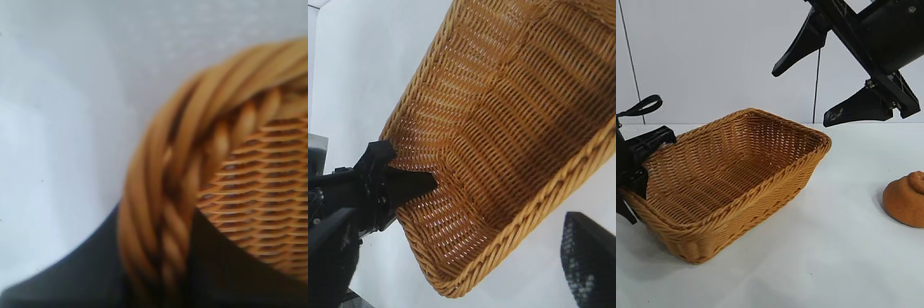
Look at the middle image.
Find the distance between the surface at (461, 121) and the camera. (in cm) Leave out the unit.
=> 38.1
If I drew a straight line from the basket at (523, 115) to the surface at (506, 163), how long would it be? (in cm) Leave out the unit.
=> 5.2
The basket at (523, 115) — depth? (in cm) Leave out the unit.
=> 33.3
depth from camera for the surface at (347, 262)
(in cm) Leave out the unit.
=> 11.1
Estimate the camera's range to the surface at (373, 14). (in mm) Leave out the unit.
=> 554
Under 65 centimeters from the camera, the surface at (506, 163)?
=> Yes.
